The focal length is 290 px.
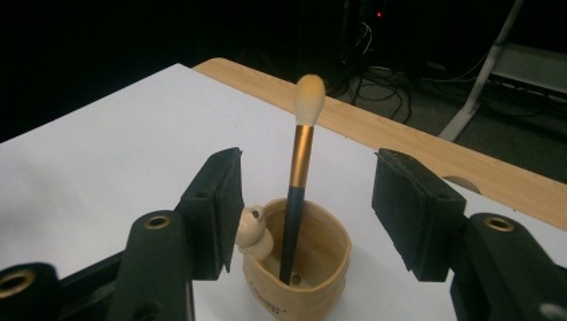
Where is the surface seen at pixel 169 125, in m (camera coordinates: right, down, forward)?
(-0.174, -0.054, 0.445)

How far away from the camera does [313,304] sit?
0.193 meters

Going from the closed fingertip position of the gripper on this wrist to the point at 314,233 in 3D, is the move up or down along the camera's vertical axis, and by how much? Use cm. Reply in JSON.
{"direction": "down", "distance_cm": 5.5}

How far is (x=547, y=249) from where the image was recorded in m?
0.266

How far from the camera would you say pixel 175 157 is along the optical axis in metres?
0.391

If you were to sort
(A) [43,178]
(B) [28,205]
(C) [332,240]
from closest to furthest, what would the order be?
(C) [332,240] < (B) [28,205] < (A) [43,178]

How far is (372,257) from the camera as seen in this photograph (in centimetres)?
27.1

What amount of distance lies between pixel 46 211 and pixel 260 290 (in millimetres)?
289

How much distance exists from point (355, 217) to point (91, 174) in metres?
0.334

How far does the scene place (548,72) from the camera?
120.2 cm

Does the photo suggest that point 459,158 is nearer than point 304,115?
No

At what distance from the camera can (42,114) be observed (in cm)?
88.4

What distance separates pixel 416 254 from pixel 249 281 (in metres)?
0.179

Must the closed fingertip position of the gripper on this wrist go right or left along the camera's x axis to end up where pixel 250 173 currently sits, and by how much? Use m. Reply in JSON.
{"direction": "left", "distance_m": 0.049}

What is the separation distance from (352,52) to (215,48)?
86.0 cm

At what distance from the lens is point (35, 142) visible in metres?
0.431

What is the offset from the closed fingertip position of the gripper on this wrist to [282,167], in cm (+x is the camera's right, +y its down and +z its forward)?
(-0.9, 0.3, 25.2)

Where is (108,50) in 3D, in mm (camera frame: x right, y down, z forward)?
(-589, -373, 977)

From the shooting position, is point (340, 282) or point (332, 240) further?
point (332, 240)

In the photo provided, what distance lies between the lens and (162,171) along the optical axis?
372mm

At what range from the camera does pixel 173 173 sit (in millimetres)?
369

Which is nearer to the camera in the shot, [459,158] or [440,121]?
[459,158]

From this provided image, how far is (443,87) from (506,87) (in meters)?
0.337

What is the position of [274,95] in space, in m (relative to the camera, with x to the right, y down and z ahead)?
(-0.015, -0.116, 0.523)

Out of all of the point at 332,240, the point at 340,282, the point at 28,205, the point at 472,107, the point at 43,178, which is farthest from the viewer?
the point at 472,107

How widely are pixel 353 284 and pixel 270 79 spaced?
421 mm

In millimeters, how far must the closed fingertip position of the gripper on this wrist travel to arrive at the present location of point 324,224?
122
